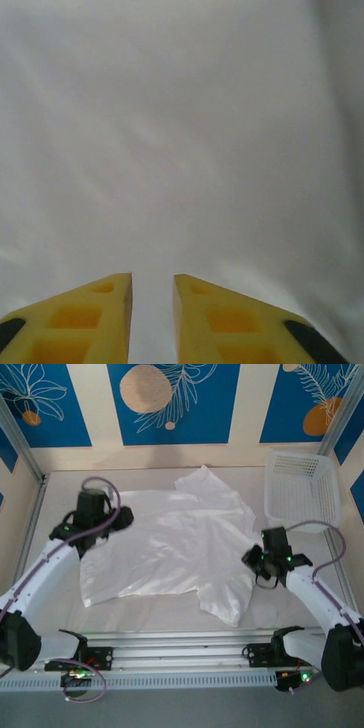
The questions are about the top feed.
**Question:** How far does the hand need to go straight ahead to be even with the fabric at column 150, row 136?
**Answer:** Roughly 10.4 centimeters

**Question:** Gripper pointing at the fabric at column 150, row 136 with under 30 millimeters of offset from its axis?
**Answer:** Yes

